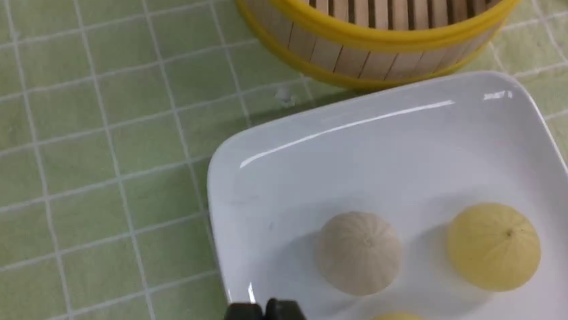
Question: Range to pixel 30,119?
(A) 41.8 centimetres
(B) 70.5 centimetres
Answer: (A)

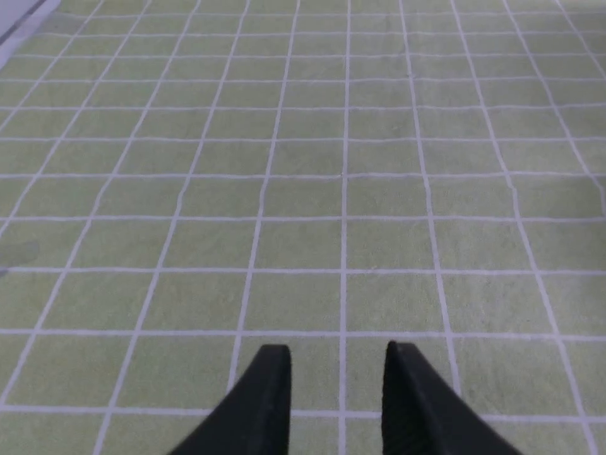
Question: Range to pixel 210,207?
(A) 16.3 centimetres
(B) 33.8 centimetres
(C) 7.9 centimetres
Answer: (B)

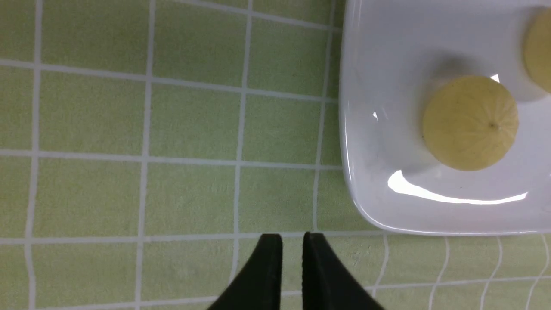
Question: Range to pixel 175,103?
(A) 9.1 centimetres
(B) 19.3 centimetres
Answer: (B)

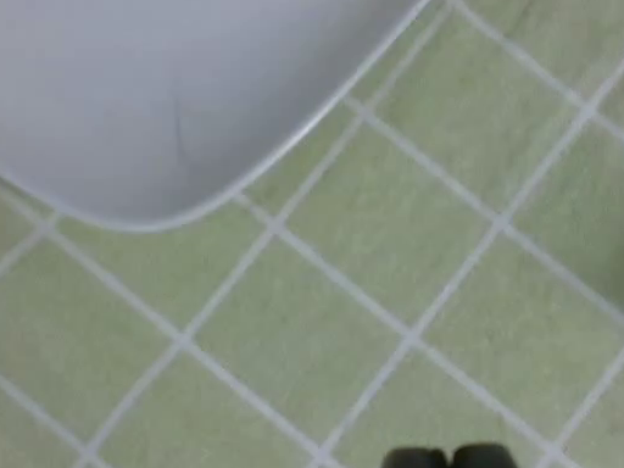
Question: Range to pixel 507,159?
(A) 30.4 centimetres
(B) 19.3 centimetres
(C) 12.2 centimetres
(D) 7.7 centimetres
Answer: (A)

